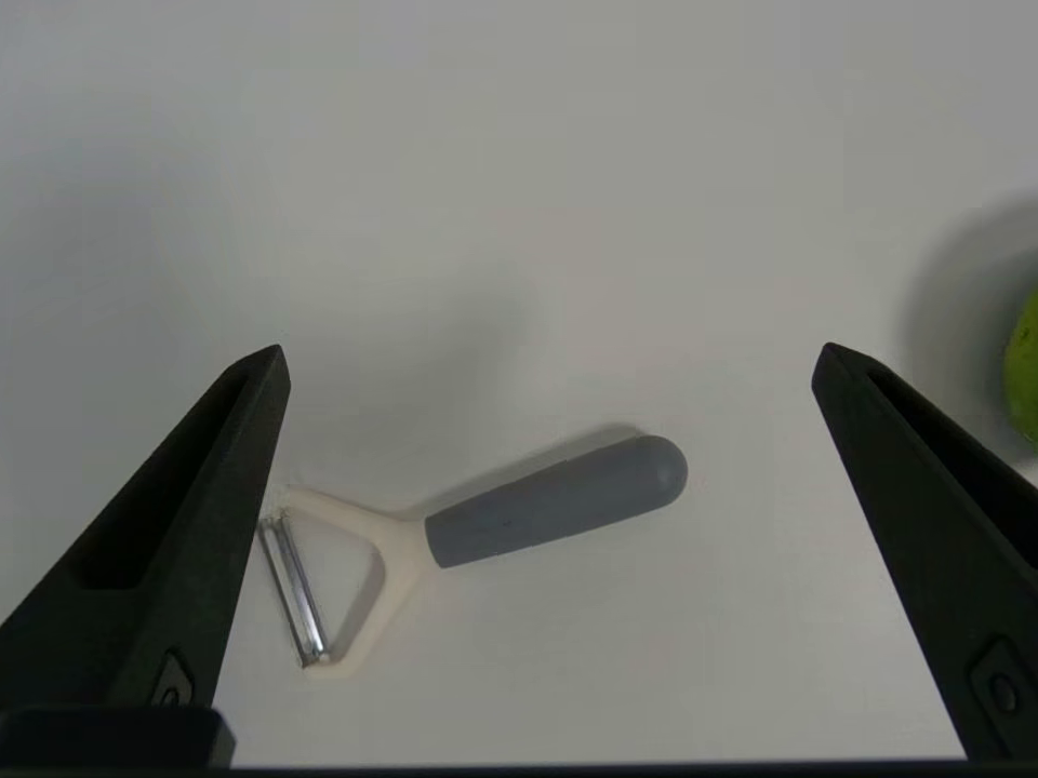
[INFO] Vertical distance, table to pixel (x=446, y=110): 0.0 cm
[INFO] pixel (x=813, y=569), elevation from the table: 0.0 cm
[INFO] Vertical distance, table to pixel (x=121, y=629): 17.3 cm
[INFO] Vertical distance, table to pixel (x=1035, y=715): 16.4 cm
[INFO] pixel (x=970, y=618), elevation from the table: 15.5 cm
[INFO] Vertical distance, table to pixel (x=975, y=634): 15.6 cm
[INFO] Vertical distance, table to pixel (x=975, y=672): 15.6 cm
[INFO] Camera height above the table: 24.0 cm
